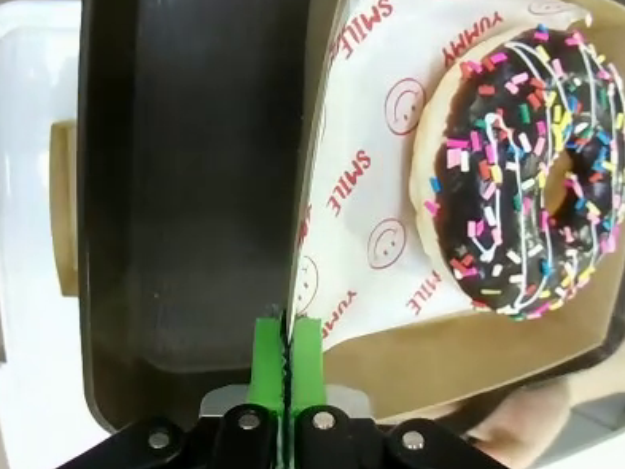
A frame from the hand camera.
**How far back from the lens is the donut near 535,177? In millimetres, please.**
around 154mm

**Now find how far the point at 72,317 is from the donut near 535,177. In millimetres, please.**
around 382mm

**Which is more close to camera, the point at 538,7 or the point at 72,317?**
the point at 538,7

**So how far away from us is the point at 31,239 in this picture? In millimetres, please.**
around 395mm

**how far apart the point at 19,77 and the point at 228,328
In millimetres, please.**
around 253mm

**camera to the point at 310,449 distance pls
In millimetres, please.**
around 97mm

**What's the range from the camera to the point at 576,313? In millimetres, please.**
around 221mm

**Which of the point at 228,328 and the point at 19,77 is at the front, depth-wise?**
the point at 228,328

